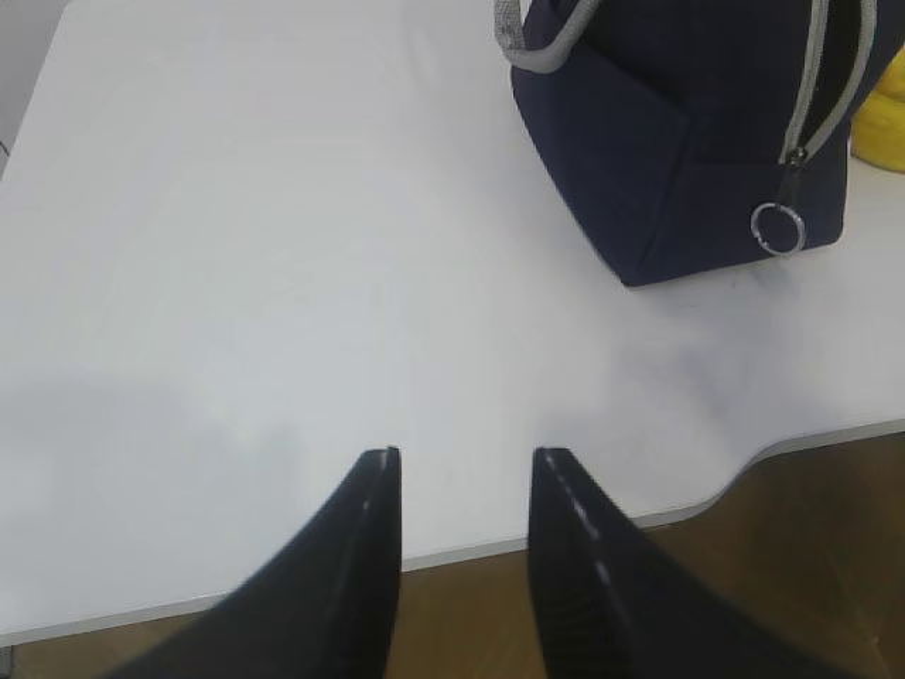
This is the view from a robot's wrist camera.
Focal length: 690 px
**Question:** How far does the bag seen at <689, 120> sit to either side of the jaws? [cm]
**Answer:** right 10.8 cm

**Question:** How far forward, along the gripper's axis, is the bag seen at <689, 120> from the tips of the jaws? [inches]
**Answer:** approximately 9.5 in

